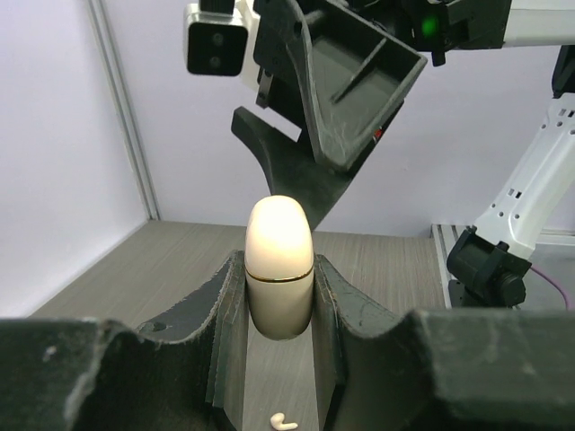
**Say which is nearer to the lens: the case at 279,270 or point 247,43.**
case at 279,270

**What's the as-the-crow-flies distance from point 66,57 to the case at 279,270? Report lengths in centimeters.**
81.7

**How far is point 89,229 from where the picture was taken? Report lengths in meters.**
0.787

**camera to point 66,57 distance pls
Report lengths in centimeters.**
70.3

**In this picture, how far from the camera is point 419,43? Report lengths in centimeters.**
28.1

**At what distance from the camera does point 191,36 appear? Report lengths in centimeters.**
23.6

